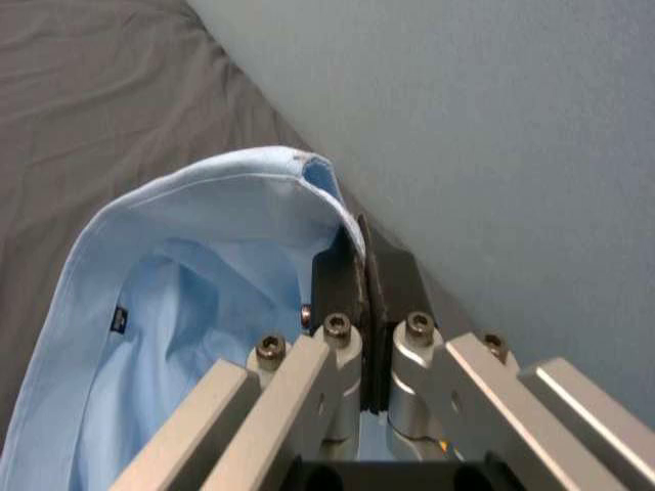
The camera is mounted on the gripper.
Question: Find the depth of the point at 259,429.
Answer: 0.064 m or so.

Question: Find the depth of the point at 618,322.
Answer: 0.350 m or so.

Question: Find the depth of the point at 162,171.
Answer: 0.428 m or so.

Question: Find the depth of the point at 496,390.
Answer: 0.068 m or so.

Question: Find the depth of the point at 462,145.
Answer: 0.406 m or so.

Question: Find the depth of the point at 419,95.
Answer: 0.424 m or so.

